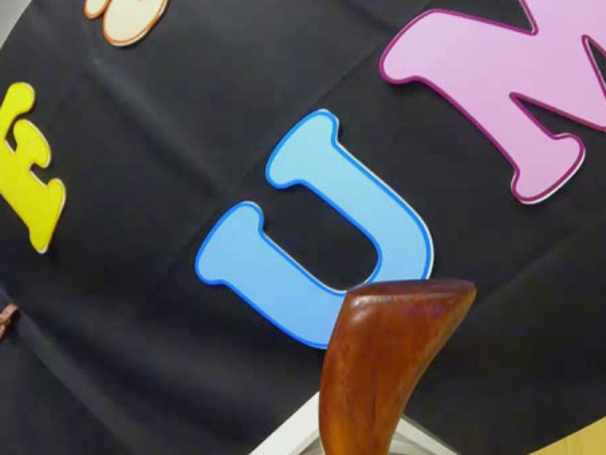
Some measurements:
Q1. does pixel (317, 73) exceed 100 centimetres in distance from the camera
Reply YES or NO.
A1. NO

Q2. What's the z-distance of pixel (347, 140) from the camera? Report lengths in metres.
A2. ~0.551 metres

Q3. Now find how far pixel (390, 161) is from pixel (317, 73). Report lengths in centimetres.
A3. ~16.8 centimetres

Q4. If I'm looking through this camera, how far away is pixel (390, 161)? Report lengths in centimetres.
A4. ~53.8 centimetres

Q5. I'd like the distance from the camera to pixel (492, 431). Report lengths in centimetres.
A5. ~57.1 centimetres

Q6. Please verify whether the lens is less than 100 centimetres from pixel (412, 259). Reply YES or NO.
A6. YES

